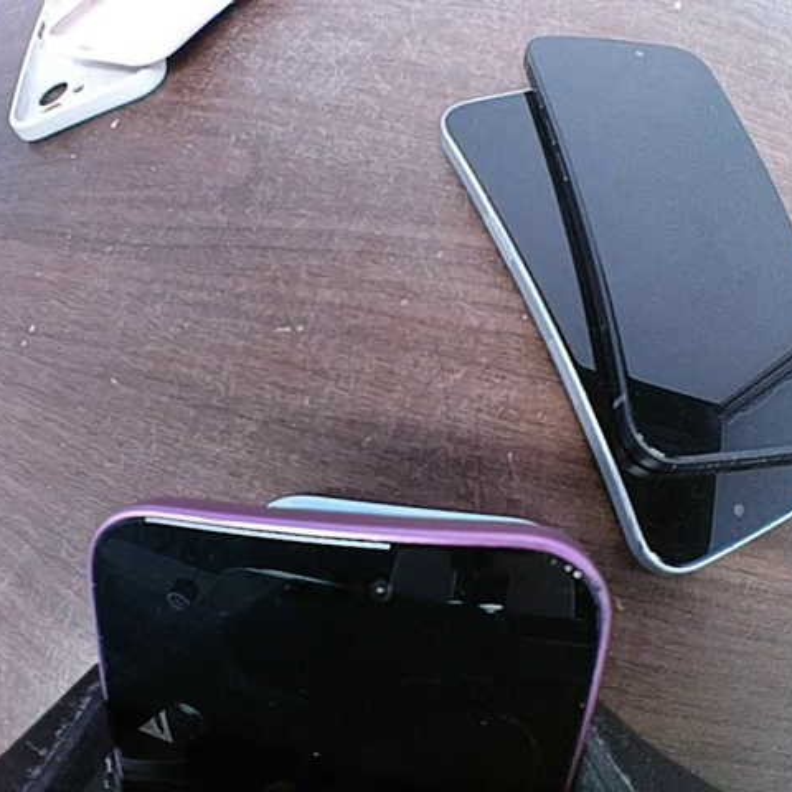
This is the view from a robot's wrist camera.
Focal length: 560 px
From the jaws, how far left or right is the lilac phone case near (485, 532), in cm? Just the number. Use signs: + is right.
+1.8
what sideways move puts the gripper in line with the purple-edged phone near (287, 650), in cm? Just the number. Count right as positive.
-0.5
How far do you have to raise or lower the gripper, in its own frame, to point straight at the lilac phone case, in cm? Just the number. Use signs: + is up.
+4.7
